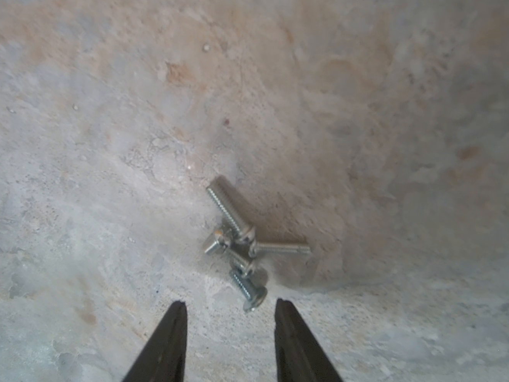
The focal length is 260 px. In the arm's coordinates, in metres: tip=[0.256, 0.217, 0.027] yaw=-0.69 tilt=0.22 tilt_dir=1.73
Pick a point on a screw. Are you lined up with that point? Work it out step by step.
Screw: at (243, 230)
Going straight down, the gripper lands at: (238, 280)
Offset right in the picture ≈ 0.002 m
Offset up in the picture ≈ 0.025 m
Picture right, in the arm's axes = (cos(yaw), sin(yaw)) = (cos(-0.69), sin(-0.69)) = (0.771, -0.637)
Picture up, in the arm's axes = (-sin(yaw), cos(yaw)) = (0.637, 0.771)
Move = offset right · picture right + offset up · picture up = 0.002 · (0.771, -0.637) + 0.025 · (0.637, 0.771) = (0.017, 0.018) m
Goal = tip + move = (0.256, 0.217) + (0.017, 0.018) = (0.273, 0.235) m
Length of the move = √(0.017² + 0.018²) = 0.025 m
Lined up (within 0.02 m)? 0.025 ≥ 0.02, so no
